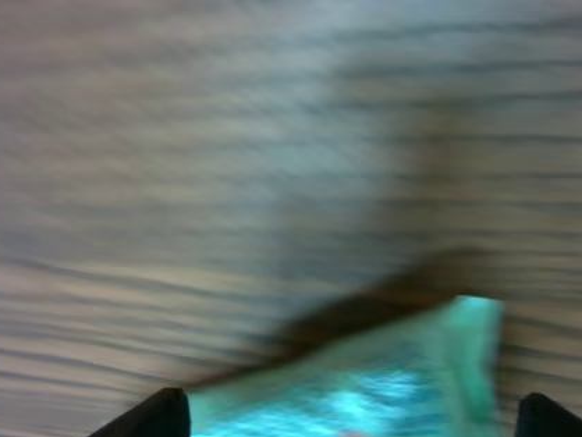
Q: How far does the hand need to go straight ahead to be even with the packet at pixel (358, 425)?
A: 3.6 centimeters
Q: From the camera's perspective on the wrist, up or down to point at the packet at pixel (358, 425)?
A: down
